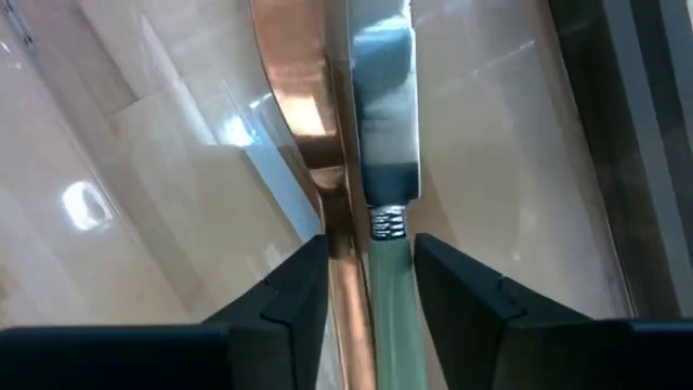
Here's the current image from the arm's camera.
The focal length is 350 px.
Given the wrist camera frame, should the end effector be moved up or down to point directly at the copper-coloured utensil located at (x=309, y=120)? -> Up, in the camera frame.
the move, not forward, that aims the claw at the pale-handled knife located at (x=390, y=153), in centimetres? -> 0.3 cm right and 3.0 cm up, then it's aligned.
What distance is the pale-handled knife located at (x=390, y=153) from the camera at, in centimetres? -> It's roughly 10.3 cm from the lens.
